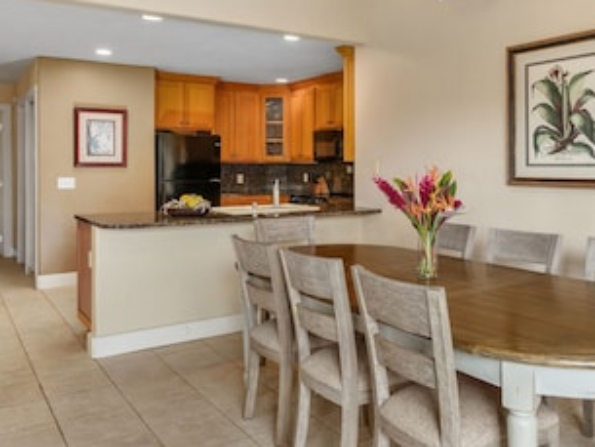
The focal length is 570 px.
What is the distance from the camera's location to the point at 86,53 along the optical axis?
18.4 ft

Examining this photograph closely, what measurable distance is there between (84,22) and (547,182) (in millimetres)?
3436

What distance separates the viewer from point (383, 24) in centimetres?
450

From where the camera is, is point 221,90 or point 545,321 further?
point 221,90

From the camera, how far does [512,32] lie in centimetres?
334

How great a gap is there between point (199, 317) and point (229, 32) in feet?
7.11

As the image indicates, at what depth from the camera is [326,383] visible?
220 cm

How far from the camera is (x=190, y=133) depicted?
6.65 m

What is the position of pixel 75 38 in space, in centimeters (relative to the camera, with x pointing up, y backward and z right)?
(154, -489, -180)

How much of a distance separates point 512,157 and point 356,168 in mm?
1803

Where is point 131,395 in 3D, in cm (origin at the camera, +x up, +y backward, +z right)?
(-91, -331, -86)

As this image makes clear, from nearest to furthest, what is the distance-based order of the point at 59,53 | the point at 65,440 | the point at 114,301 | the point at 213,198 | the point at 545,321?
1. the point at 545,321
2. the point at 65,440
3. the point at 114,301
4. the point at 59,53
5. the point at 213,198

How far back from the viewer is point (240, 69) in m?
6.18

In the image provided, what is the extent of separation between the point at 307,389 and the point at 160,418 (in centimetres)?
98

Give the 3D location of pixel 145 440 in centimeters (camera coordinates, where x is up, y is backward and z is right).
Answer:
(-96, -278, -66)

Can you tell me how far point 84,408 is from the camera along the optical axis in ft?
10.4

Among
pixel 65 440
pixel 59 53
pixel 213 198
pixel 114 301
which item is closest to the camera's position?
pixel 65 440

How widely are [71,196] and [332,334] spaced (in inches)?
188

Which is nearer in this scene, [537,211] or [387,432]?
[387,432]

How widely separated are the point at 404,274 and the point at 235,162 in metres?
5.05

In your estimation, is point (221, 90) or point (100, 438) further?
point (221, 90)

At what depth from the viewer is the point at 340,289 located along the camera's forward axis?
1983 millimetres

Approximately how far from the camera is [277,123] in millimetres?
7344
